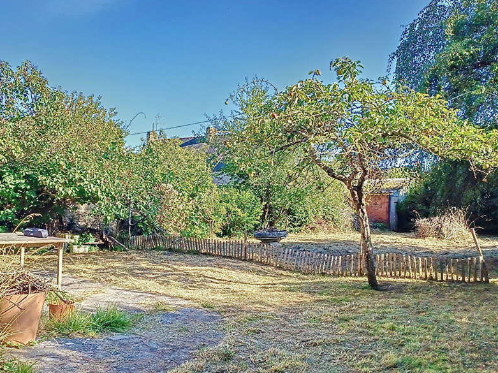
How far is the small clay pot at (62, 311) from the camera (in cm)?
439.1
